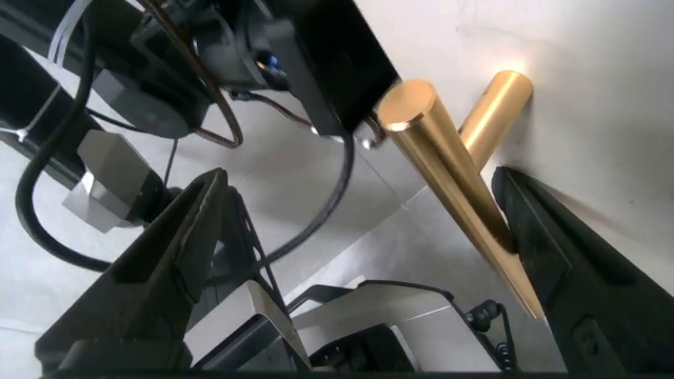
The depth of pixel (x=354, y=301) is 57 cm.
The depth of pixel (x=154, y=65) is 27 cm.
Ranking pixel (x=379, y=251) and pixel (x=443, y=361) by depth, the farther comes out as pixel (x=379, y=251).
Comparing how far pixel (x=392, y=184) and pixel (x=542, y=338) are from the camera, the farther is pixel (x=392, y=184).
Pixel (x=443, y=361) and pixel (x=542, y=338) sit about 25 cm from each other.
In camera coordinates, pixel (x=263, y=177) has a depth of 73 cm.
